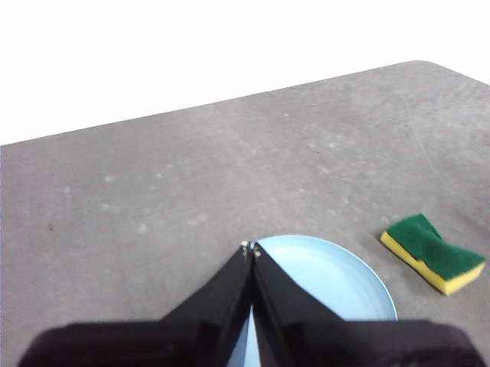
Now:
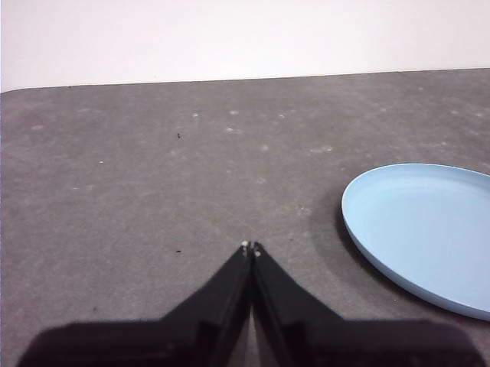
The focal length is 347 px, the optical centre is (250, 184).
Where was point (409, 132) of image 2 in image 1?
[274, 180]
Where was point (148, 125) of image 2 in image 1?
[16, 216]
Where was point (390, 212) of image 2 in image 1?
hidden
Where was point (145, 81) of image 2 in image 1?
[5, 142]
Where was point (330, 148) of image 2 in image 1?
[205, 216]
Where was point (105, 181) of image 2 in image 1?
out of view
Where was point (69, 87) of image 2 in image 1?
out of view
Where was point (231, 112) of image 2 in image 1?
[107, 179]
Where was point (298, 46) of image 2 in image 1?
[167, 83]
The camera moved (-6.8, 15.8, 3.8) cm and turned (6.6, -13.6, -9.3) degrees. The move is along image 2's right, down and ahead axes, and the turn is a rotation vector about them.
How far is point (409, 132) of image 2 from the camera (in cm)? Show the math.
In image 1: (274, 180)
Lens distortion: small
Without the rotation = (274, 180) rotated by (-6.6, 13.6, 9.3) degrees = (357, 232)
Disparity in y = 232 - 132 = 100 px
Pixels from centre = 232 - 184 = 48 px
Depth = (focal length * move down - pixels from centre * move ahead) / disparity = (347 * 15.8 - 48 * 3.8) / 100 = (5482.6 - 182.4) / 100 = 5300.2 / 100 = 53.0 cm
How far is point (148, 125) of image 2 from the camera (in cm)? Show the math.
In image 1: (16, 216)
Lens distortion: small
Without the rotation = (16, 216) rotated by (-6.6, 13.6, 9.3) degrees = (114, 222)
Disparity in y = 222 - 125 = 97 px
Pixels from centre = 222 - 184 = 38 px
Depth = (focal length * move down - pixels from centre * move ahead) / disparity = (347 * 15.8 - 38 * 3.8) / 97 = (5482.6 - 144.4) / 97 = 5338.2 / 97 = 55.0 cm
